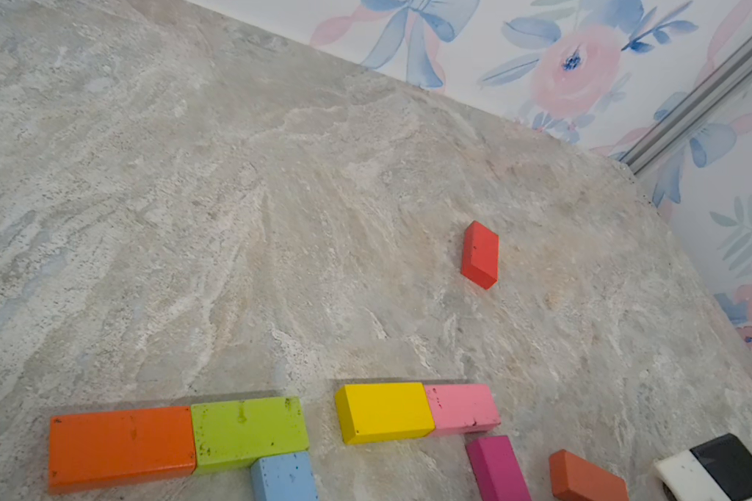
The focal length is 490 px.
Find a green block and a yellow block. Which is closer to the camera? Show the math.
Green block: pixel (240, 429), depth ≈ 24.5 cm
Yellow block: pixel (382, 411), depth ≈ 29.0 cm
Comparison: 24.5 < 29.0
Closer: green block
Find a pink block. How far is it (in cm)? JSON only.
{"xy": [465, 411], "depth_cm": 32.3}
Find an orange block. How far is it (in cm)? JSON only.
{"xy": [117, 447], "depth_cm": 21.6}
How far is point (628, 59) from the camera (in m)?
0.656
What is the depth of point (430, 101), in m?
0.571
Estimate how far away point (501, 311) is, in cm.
42.1
